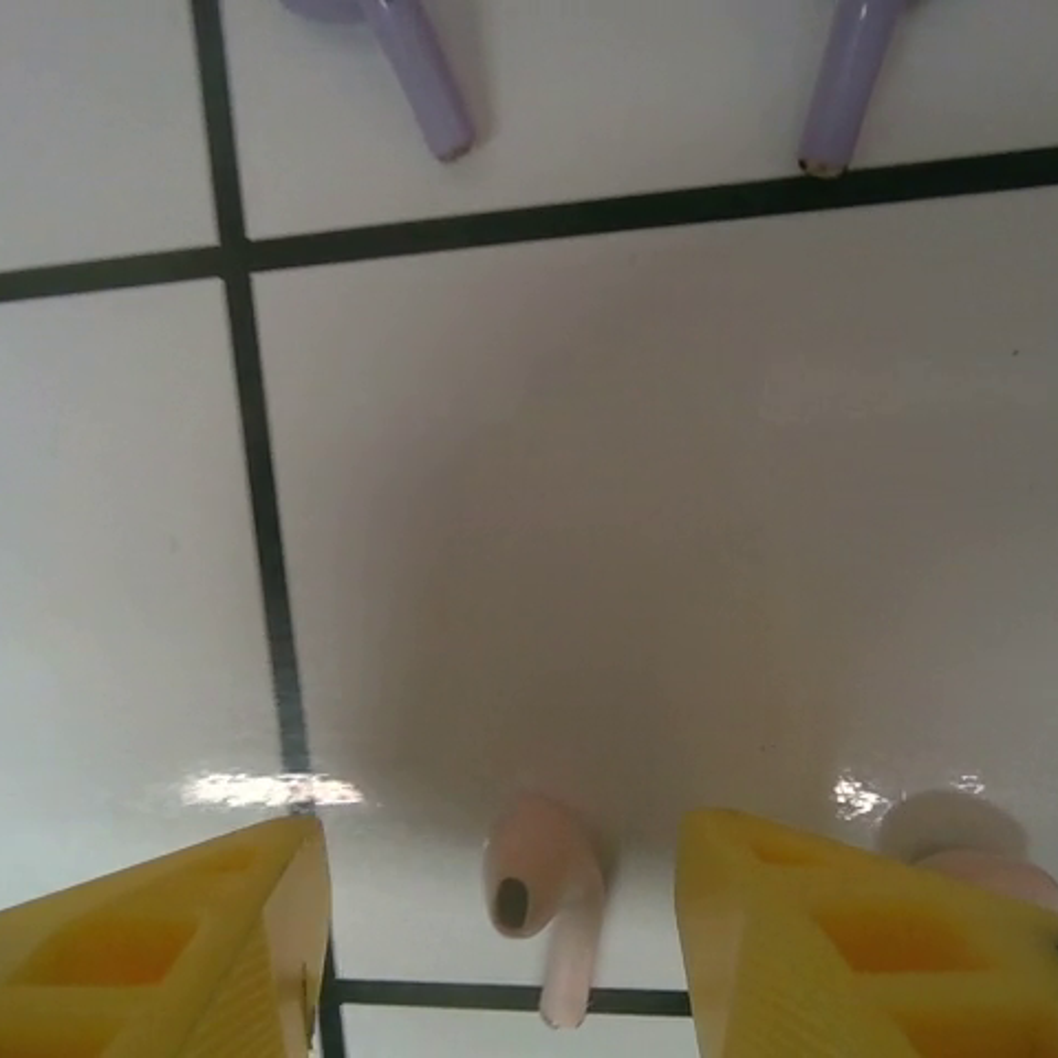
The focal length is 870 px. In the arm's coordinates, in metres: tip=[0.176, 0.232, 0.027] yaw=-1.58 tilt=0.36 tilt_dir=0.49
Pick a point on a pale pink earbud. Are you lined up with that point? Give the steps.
Pale pink earbud: pixel (543, 884)
Going straight down, the gripper lands at: (526, 784)
Offset right in the image ≈ 0.003 m
Offset up in the image ≈ -0.009 m
Image right, in the arm's axes = (cos(yaw), sin(yaw)) = (cos(-1.58), sin(-1.58)) = (-0.009, -1.000)
Image up, in the arm's axes = (-sin(yaw), cos(yaw)) = (1.000, -0.009)
Move = offset right · image right + offset up · image up = 0.003 · (-0.009, -1.000) + (-0.009) · (1.000, -0.009) = (-0.009, -0.003) m
New position = tip + move = (0.176, 0.232) + (-0.009, -0.003) = (0.167, 0.229) m
Distance to move = √((-0.009)² + (-0.003)²) = 0.009 m
Lined up (within 0.02 m)? 0.009 < 0.02, so yes
